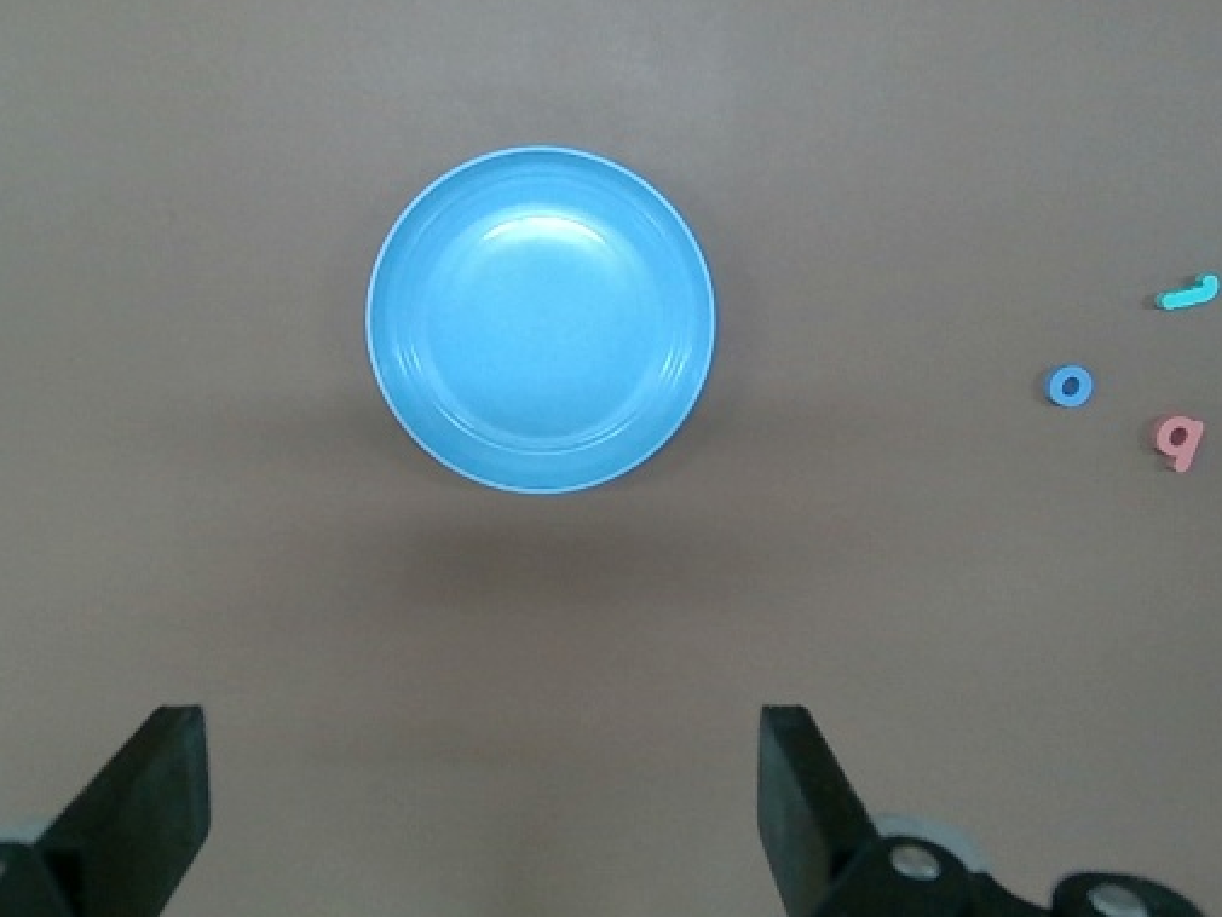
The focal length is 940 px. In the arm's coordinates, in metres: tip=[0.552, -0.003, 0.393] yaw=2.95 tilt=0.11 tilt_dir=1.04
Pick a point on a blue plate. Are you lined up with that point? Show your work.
Blue plate: pixel (540, 306)
Going straight down, the gripper lands at: (551, 349)
Offset right in the image ≈ -0.006 m
Offset up in the image ≈ 0.026 m
Image right, in the arm's axes = (cos(yaw), sin(yaw)) = (cos(2.95), sin(2.95)) = (-0.982, 0.190)
Image up, in the arm's axes = (-sin(yaw), cos(yaw)) = (-0.190, -0.982)
Move = offset right × image right + offset up × image up = -0.006 × (-0.982, 0.190) + 0.026 × (-0.190, -0.982) = (0.001, -0.027) m
New position = tip + move = (0.552, -0.003) + (0.001, -0.027) = (0.553, -0.030) m
Length of the move = √(0.001² + (-0.027)²) = 0.027 m
Lined up (within 0.02 m)? 0.027 ≥ 0.02, so no
